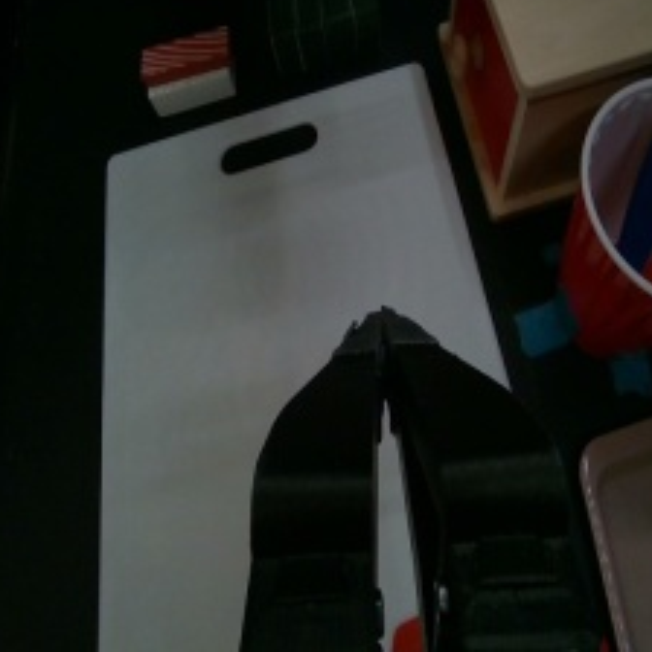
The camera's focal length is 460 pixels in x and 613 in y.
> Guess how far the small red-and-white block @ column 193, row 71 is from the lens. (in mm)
Roughly 384 millimeters
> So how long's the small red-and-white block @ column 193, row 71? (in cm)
Roughly 7.1 centimeters
